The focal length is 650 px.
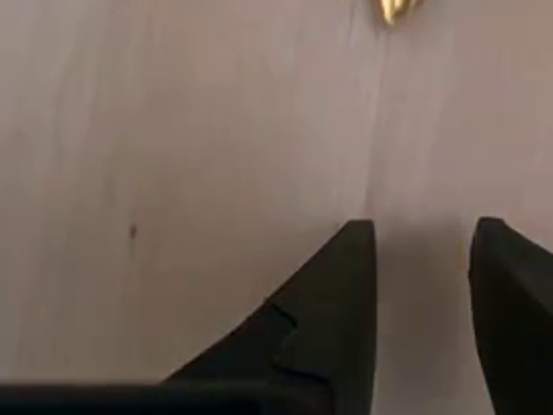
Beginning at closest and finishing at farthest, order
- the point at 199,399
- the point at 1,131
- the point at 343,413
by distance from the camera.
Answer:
the point at 199,399 < the point at 343,413 < the point at 1,131

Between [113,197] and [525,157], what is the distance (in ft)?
0.231

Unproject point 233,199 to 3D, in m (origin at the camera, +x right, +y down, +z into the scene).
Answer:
(-0.007, -0.001, 0.106)

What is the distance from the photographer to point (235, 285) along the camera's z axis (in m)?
0.107

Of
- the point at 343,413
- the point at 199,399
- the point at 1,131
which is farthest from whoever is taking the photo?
the point at 1,131

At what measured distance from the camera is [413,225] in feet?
0.361

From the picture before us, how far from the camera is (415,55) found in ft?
0.359

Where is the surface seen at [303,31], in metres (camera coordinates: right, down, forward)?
(0.005, -0.030, 0.108)

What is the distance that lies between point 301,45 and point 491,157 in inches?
1.53

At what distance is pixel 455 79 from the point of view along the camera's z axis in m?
0.110

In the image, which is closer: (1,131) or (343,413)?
(343,413)

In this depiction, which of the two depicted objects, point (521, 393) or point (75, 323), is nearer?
point (521, 393)

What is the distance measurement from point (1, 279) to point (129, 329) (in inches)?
0.78

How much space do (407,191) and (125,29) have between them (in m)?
0.053

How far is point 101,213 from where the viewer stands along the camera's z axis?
10.4 centimetres

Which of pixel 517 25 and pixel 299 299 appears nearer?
pixel 299 299

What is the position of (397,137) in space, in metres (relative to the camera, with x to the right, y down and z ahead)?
(0.021, -0.012, 0.109)

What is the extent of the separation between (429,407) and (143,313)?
0.164 ft

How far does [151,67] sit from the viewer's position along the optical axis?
0.105 meters

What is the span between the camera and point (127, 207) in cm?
10.4

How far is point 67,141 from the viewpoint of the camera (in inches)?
4.08

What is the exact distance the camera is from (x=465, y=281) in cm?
11.1
